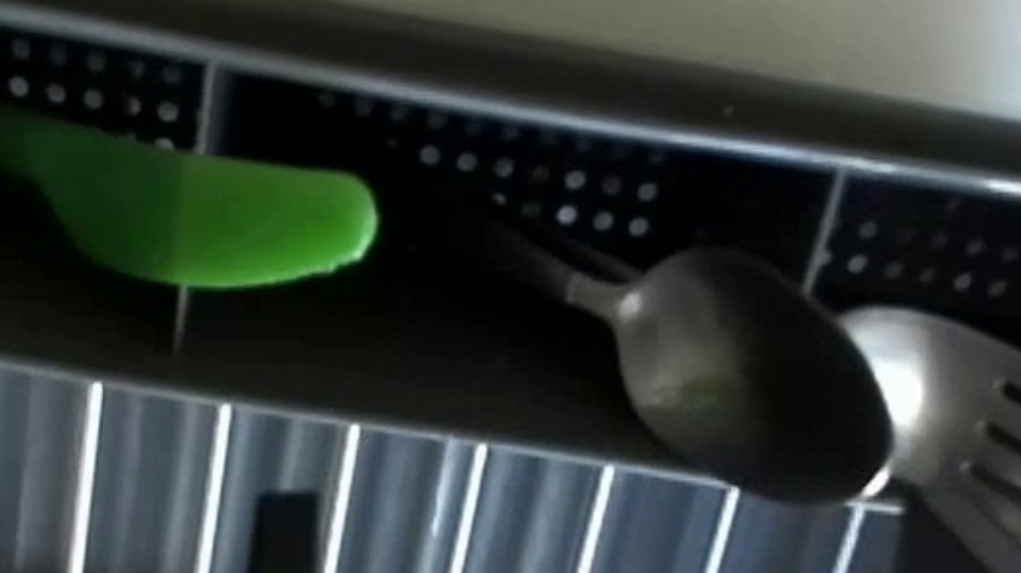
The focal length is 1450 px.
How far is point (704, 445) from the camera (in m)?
0.228
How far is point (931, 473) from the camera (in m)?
0.225
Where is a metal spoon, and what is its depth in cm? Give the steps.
Pixel: (746, 375)
Endpoints: (627, 389), (758, 259)
Size in the image = √((758 − 627)² + (389 − 259)²) = 185 px
Physical size ≈ 2.9 cm
Depth = focal length × physical size / size in the image = 1450 × 2.9 / 185 = 22.7 cm
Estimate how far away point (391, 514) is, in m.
0.357
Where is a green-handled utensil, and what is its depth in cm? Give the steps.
Pixel: (194, 221)
Endpoints: (111, 269), (138, 142)
Size in the image = √((138 − 111)² + (269 − 142)²) = 130 px
Physical size ≈ 2.1 cm
Depth = focal length × physical size / size in the image = 1450 × 2.1 / 130 = 23.4 cm
